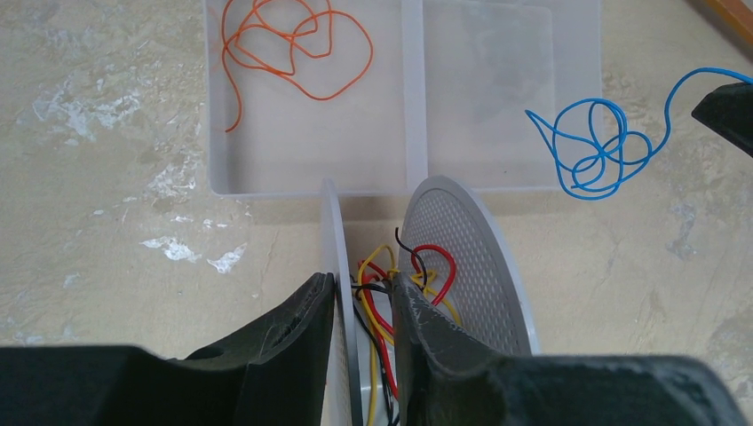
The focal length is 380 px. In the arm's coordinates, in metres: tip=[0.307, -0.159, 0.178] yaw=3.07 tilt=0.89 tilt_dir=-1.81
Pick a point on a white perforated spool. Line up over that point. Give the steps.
White perforated spool: pixel (450, 222)
Going straight down, the gripper lands at: (330, 256)
Offset right in the image ≈ 0.049 m
Offset up in the image ≈ 0.024 m
Image right, in the arm's axes = (cos(yaw), sin(yaw)) = (cos(3.07), sin(3.07)) = (-0.997, 0.072)
Image up, in the arm's axes = (-sin(yaw), cos(yaw)) = (-0.072, -0.997)
Move = offset right * image right + offset up * image up = 0.049 * (-0.997, 0.072) + 0.024 * (-0.072, -0.997) = (-0.051, -0.020) m
Target = tip + move = (0.307, -0.159) + (-0.051, -0.020) = (0.256, -0.179) m
Length of the move = sqrt((-0.051)^2 + (-0.020)^2) = 0.055 m
Already lined up (within 0.02 m)? 0.055 >= 0.02, so no
